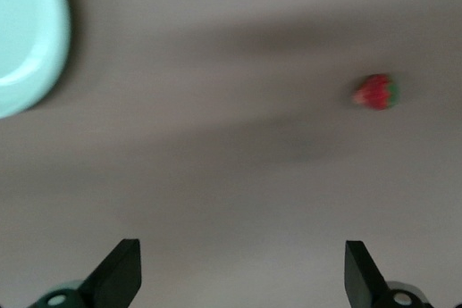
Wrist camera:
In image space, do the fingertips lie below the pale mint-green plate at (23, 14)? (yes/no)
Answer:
Yes
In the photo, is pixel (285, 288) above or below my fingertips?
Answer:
Below
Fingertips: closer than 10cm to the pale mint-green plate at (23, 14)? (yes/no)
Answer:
No
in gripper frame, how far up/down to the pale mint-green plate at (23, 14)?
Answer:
Up 13.4cm
